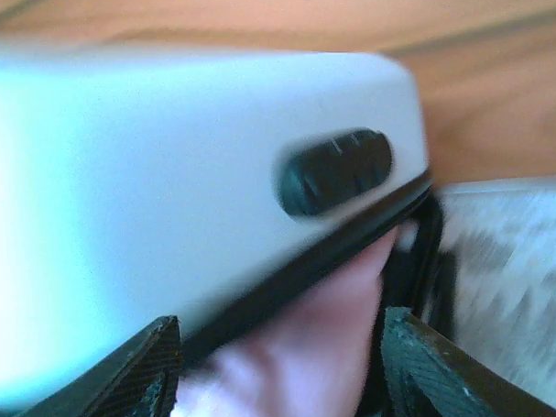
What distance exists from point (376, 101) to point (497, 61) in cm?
25.3

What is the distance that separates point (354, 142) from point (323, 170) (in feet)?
0.104

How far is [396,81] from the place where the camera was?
0.237m

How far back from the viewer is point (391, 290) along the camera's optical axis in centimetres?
26.4

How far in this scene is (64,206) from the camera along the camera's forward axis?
4.32 inches

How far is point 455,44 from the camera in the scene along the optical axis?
0.380 metres

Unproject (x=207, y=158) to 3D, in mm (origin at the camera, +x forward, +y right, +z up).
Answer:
(139, -28, 20)

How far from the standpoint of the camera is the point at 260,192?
15.4cm

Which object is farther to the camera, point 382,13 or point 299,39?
point 299,39

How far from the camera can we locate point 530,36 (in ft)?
1.158

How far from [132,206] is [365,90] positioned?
15.3 cm

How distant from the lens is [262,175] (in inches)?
6.09

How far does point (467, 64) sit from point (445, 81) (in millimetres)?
27

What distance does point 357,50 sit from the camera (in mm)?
416

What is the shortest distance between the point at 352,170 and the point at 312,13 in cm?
30.5

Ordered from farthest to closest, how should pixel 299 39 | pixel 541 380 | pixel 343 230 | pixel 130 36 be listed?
1. pixel 130 36
2. pixel 299 39
3. pixel 541 380
4. pixel 343 230

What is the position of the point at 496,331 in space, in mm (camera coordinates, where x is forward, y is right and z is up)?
(301, 185, -104)

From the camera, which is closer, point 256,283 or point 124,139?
point 124,139

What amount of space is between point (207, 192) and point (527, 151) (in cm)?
43.5

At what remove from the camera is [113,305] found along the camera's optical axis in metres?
0.116

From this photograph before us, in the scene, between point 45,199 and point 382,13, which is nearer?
point 45,199

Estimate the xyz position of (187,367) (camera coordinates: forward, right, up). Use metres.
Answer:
(0.128, -0.033, -0.057)

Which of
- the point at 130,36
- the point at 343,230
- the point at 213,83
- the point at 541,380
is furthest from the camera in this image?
the point at 130,36
